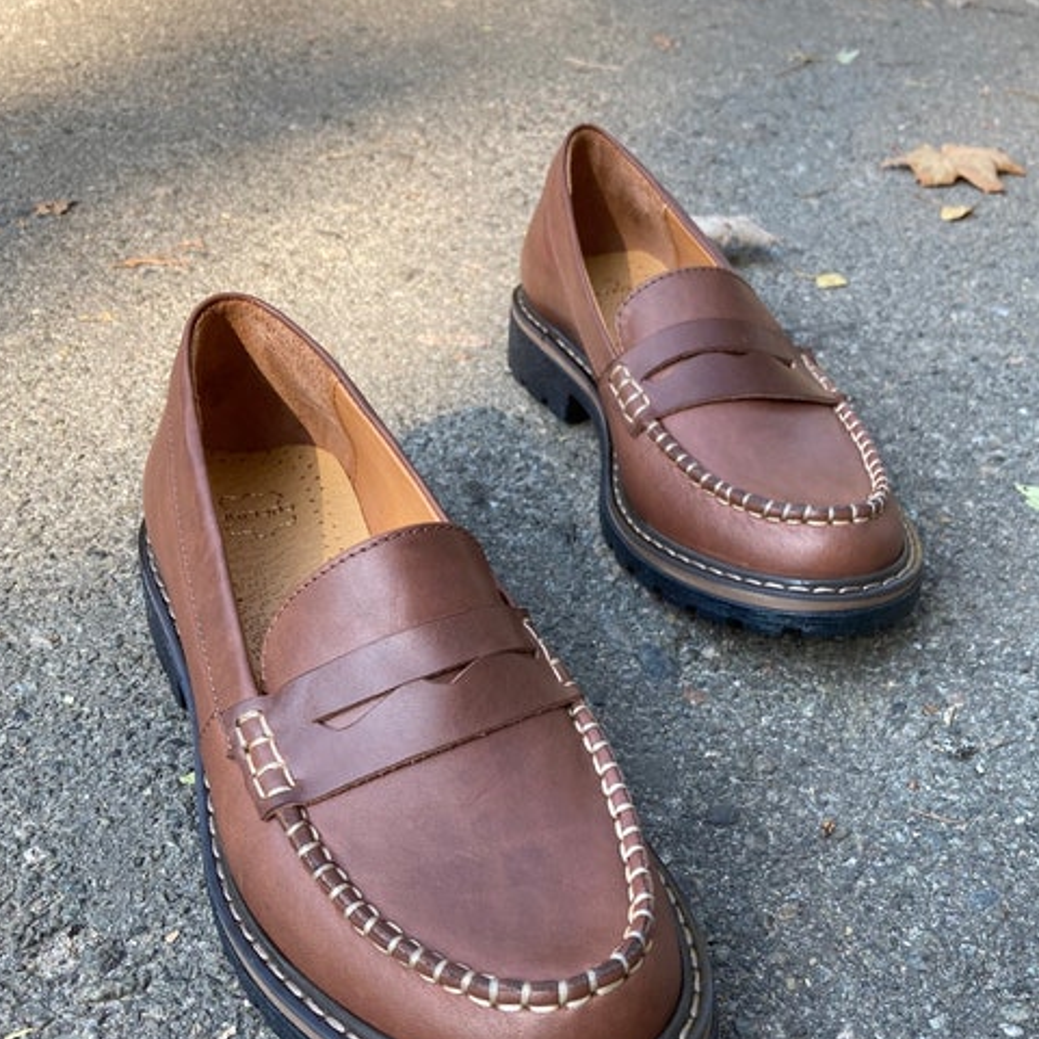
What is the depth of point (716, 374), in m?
0.462
